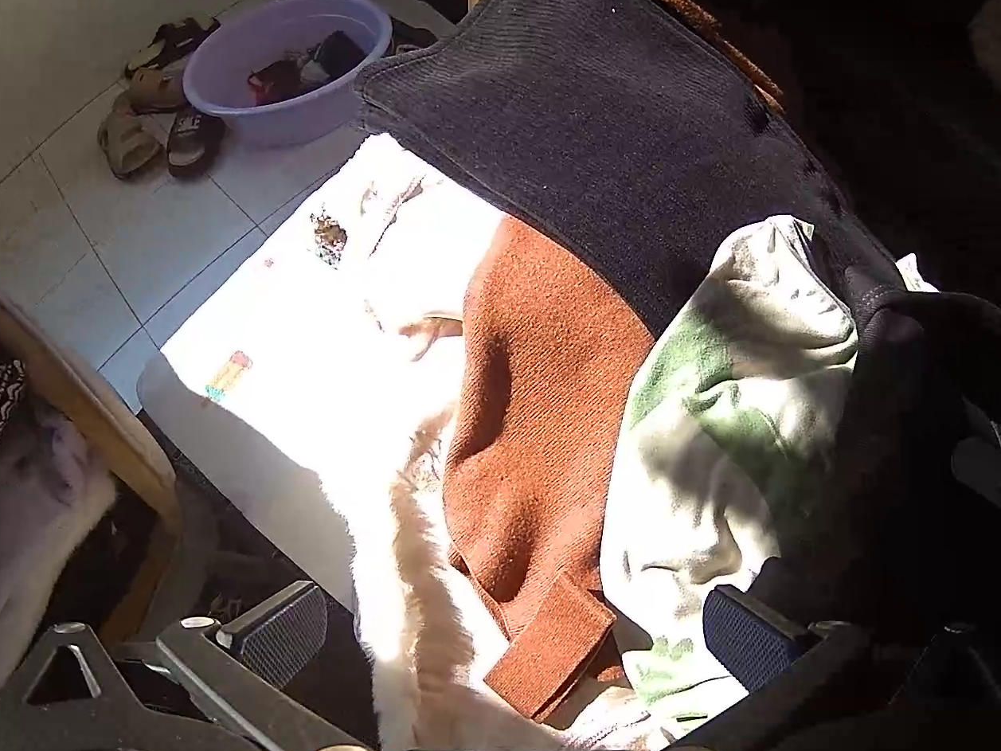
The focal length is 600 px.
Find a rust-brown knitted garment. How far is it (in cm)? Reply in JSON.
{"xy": [543, 431], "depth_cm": 31.6}
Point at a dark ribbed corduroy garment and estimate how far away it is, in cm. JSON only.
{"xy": [591, 128], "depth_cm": 30.8}
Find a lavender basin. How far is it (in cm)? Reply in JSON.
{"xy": [288, 64], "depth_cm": 111.1}
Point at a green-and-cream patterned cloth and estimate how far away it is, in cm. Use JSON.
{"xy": [734, 415], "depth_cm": 27.0}
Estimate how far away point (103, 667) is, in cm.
7.0
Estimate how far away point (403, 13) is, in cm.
113.1
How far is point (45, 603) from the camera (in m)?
0.363
